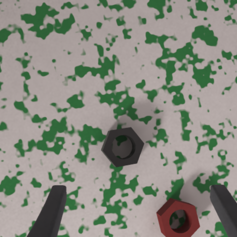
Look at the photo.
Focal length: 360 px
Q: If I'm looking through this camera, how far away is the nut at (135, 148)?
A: I'd say 25.4 cm.
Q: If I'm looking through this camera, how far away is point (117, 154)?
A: I'd say 26.4 cm.
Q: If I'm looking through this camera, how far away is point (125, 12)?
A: I'd say 27.1 cm.
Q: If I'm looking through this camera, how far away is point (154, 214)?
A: I'd say 26.5 cm.
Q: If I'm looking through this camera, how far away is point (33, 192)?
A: I'd say 25.4 cm.
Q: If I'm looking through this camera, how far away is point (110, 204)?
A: I'd say 26.1 cm.
